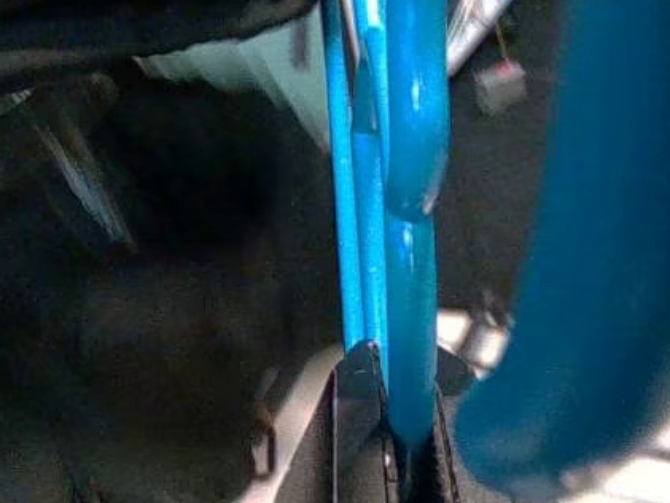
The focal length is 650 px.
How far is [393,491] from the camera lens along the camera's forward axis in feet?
0.233

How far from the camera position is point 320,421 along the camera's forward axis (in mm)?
80

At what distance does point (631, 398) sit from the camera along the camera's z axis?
0.076 metres

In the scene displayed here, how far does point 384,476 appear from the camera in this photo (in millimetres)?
72

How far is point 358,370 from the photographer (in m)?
0.085

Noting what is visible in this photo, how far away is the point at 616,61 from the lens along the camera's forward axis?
74mm

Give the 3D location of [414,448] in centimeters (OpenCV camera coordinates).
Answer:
(1.0, 2.4, 7.9)

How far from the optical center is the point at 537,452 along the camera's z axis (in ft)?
0.232

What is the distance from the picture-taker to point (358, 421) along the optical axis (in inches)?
3.07

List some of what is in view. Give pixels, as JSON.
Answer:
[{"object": "blue bar", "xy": [409, 222]}]

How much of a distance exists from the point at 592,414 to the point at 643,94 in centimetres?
3.8

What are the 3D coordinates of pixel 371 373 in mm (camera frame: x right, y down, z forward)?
(5, 16, 84)
